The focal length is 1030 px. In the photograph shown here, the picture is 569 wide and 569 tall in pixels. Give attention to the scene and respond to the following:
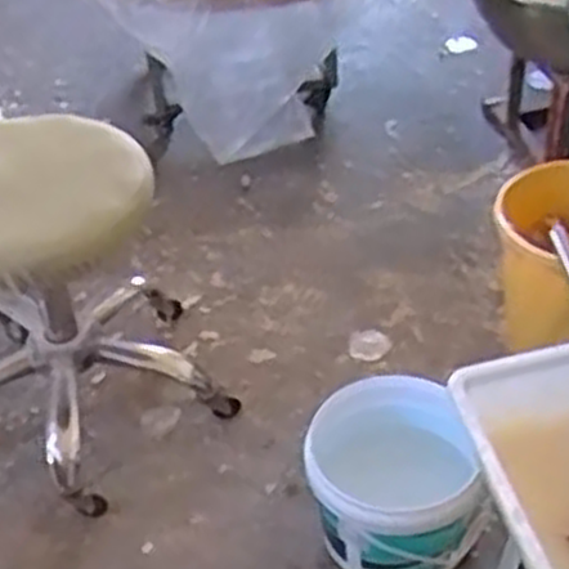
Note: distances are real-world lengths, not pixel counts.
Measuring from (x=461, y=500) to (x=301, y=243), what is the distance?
0.84 m

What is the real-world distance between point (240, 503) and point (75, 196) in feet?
1.66

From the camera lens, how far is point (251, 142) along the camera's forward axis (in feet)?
6.17

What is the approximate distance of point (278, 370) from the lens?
1.70 metres

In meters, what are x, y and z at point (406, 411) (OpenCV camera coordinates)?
(0.161, 0.169, 1.370)

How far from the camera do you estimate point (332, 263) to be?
1926 millimetres

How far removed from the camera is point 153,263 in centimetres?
195.3

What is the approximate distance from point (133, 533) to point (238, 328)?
1.434 ft

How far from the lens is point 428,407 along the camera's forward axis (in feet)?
4.47

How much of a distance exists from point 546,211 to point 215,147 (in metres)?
0.65

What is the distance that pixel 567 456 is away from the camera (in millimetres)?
1014

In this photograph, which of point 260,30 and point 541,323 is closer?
point 541,323

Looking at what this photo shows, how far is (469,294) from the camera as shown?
5.785 ft

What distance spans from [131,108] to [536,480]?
162.8 centimetres

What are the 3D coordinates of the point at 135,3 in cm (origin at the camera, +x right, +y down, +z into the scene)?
(-27.7, -52.3, 190.6)

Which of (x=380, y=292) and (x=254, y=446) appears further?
(x=380, y=292)

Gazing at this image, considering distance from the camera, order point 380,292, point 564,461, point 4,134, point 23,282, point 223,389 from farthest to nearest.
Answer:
point 380,292 > point 223,389 > point 4,134 > point 23,282 > point 564,461

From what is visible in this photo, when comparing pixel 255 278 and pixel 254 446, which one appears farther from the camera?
pixel 255 278

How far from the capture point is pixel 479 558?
4.426 feet

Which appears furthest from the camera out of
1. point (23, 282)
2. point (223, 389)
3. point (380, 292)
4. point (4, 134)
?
point (380, 292)

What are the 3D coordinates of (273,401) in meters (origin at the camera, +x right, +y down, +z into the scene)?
(-0.018, 0.187, 1.643)

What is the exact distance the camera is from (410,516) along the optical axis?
4.034 feet

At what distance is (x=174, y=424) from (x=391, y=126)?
3.071 feet
